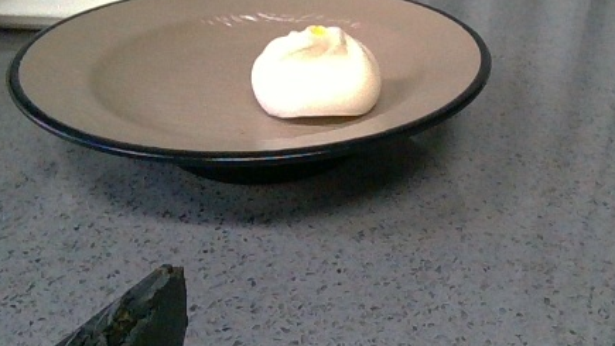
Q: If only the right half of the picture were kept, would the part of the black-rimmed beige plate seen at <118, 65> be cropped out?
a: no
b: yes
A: b
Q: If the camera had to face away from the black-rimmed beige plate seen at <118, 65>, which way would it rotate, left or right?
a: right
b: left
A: a
